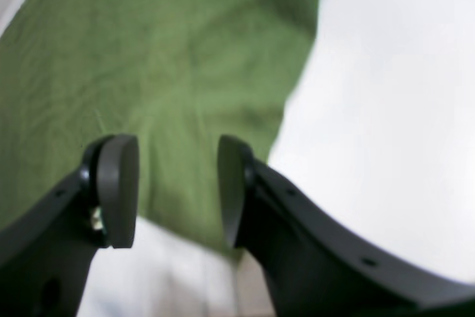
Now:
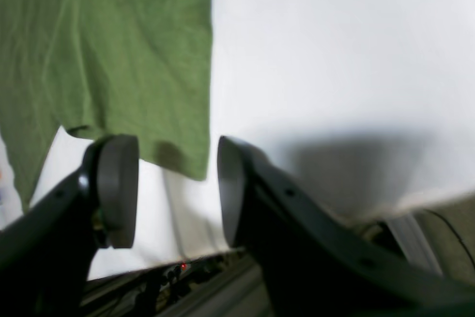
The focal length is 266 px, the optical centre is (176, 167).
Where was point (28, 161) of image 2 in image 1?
[16, 205]
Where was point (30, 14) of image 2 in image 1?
[89, 94]
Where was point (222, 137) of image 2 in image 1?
hidden
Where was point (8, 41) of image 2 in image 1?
[47, 100]
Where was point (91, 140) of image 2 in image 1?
hidden
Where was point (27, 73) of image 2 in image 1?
[60, 132]
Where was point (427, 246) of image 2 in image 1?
out of view
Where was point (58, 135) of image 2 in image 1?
hidden
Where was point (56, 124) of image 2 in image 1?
hidden
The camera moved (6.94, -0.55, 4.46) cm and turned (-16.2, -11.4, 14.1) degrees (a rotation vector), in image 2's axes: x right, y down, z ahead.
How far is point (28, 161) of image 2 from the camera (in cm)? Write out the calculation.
Same point in image 1: (16, 205)
Lens distortion: small
Without the rotation = (16, 205) rotated by (16.2, 11.4, -14.1) degrees = (86, 158)
Shift in x = 86 - 28 = 58 px
Pixels from centre = 86 - 176 = -90 px
Depth = (focal length * move right - pixels from centre * move ahead) / shift = (266 * 6.94 - (-90) * 4.46) / 58 = (1846.04 - (-401.4)) / 58 = 2247.44 / 58 = 38.7 cm
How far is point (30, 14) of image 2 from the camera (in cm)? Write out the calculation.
Same point in image 1: (89, 94)
Lens distortion: small
Without the rotation = (89, 94) rotated by (16.2, 11.4, -14.1) degrees = (113, 31)
Shift in x = 113 - 30 = 83 px
Pixels from centre = 113 - 176 = -63 px
Depth = (focal length * move right - pixels from centre * move ahead) / shift = (266 * 6.94 - (-63) * 4.46) / 83 = (1846.04 - (-280.98)) / 83 = 2127.02 / 83 = 25.6 cm
